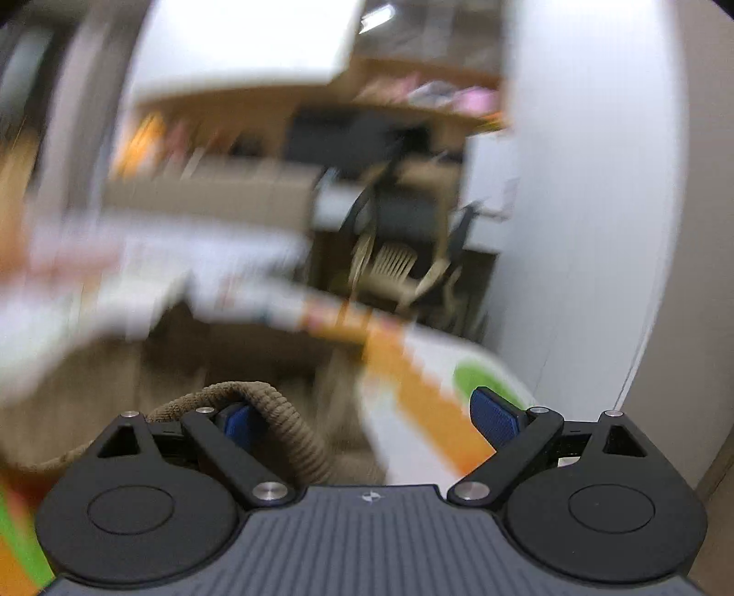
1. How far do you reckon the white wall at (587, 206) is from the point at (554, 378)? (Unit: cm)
About 47.5 cm.
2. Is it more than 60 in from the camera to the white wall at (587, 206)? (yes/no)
No.
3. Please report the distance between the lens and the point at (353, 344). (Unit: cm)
About 39.1 cm.
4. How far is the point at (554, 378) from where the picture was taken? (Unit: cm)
About 84.0 cm.
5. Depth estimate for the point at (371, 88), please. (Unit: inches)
About 68.4 in.
